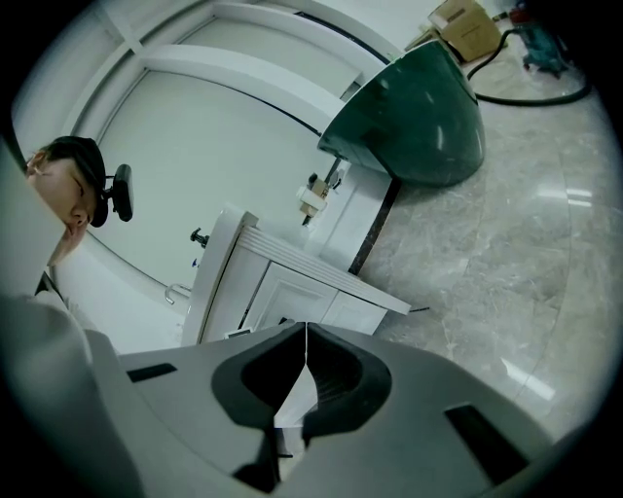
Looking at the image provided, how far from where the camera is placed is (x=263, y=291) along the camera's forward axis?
363 millimetres

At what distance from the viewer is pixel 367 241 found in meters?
0.962

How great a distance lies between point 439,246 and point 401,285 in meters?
0.263

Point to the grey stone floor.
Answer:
(506,254)

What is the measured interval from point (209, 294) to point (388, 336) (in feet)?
2.409

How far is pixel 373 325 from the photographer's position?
1.690ft

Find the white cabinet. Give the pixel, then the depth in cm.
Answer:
(277,287), 37.2 cm

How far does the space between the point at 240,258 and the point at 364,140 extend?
534mm

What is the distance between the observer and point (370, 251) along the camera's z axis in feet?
3.209

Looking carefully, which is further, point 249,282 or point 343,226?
point 343,226

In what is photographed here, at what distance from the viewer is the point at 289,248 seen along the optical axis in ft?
1.188

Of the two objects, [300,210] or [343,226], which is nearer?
[343,226]

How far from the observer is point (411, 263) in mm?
659

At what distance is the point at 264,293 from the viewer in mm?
365

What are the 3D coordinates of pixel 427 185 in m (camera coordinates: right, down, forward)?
(0.651, -0.361, 0.637)

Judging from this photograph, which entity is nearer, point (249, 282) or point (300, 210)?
point (249, 282)

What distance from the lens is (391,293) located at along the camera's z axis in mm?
692

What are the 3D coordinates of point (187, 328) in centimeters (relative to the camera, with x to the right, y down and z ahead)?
(-31.0, 19.7, 28.4)

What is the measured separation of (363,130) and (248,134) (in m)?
0.824
